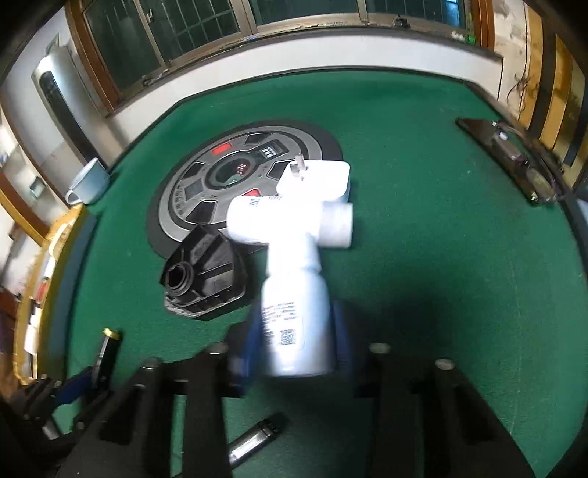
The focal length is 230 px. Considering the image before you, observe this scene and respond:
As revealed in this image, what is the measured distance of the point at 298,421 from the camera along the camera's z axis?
0.097 m

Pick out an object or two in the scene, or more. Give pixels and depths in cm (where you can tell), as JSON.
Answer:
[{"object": "black tray", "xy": [515, 162]}, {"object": "white bottle", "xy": [294, 313], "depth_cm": 9.9}, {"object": "blue cup", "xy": [90, 182]}, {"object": "white charger plug", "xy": [316, 180], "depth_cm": 15.2}]

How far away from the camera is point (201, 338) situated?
0.439 feet

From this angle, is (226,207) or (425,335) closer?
(425,335)

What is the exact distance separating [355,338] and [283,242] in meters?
0.068

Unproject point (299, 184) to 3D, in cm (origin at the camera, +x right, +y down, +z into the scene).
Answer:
(0.3, -4.6, 15.3)

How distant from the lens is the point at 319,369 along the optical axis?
0.283ft

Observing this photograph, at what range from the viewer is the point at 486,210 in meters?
0.141

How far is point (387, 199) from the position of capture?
166 mm

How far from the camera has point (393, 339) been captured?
0.111 meters

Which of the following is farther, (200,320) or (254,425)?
(200,320)

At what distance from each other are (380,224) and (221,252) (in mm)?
113

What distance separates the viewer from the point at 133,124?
1.230 meters

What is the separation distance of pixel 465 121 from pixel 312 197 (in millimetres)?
263

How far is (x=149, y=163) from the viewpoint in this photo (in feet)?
1.031

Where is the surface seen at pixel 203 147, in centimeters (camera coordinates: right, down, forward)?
(-13.2, -14.8, 28.2)

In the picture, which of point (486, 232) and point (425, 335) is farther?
point (486, 232)

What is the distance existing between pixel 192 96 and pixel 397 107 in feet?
2.002
